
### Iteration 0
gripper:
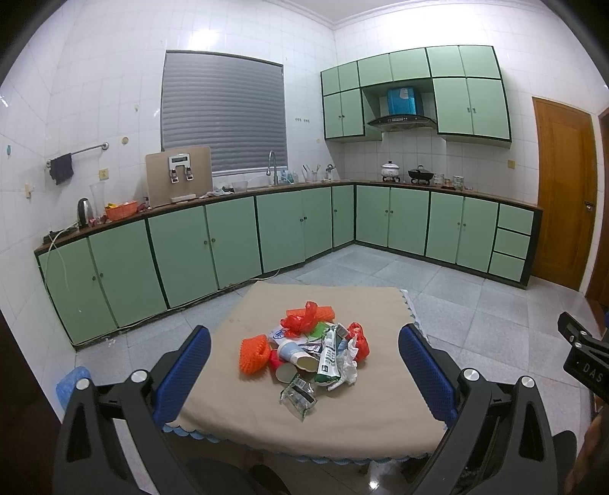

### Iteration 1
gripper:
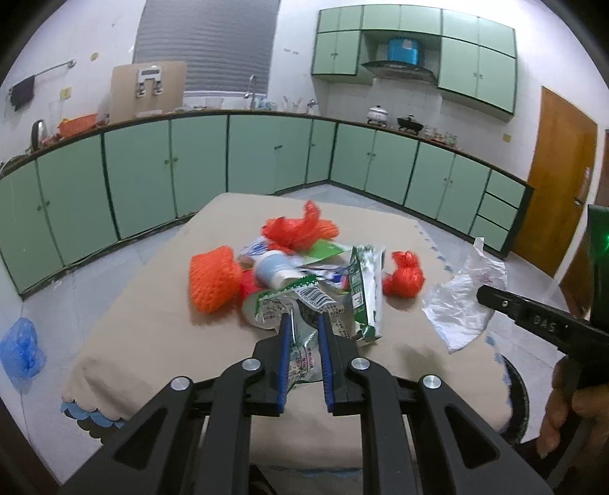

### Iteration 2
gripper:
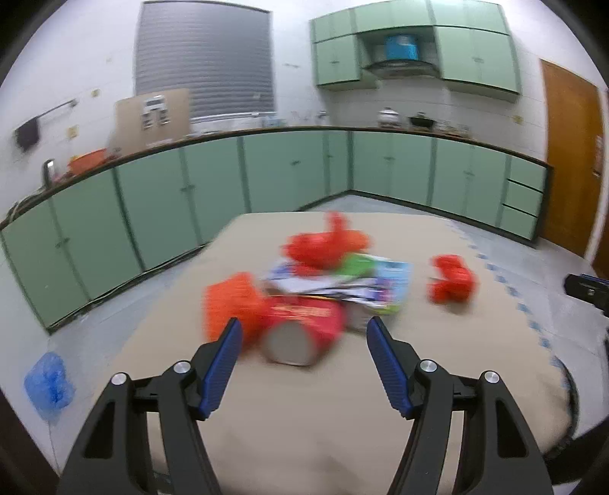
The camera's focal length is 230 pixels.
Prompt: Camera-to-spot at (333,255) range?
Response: approx. 0.30 meters

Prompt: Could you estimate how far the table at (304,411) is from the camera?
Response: approx. 0.17 meters

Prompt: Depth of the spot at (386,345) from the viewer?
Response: approx. 0.09 meters

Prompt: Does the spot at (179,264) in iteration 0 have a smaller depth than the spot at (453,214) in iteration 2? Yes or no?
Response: yes

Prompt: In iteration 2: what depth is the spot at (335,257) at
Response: approx. 0.30 meters

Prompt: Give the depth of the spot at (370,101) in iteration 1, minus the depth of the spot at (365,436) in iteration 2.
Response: 2.17 meters

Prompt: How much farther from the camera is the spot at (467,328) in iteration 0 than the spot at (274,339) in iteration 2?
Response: 0.99 meters

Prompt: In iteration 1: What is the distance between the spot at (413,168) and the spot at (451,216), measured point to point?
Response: approx. 0.58 meters

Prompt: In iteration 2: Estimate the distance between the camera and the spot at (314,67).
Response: approx. 2.15 meters

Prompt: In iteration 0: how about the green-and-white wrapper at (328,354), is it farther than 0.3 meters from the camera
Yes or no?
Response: yes

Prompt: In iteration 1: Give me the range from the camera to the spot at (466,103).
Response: approx. 1.53 meters

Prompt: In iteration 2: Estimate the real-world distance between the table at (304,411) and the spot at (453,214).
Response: approx. 2.23 meters

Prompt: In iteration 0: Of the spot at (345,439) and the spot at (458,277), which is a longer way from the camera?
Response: the spot at (458,277)

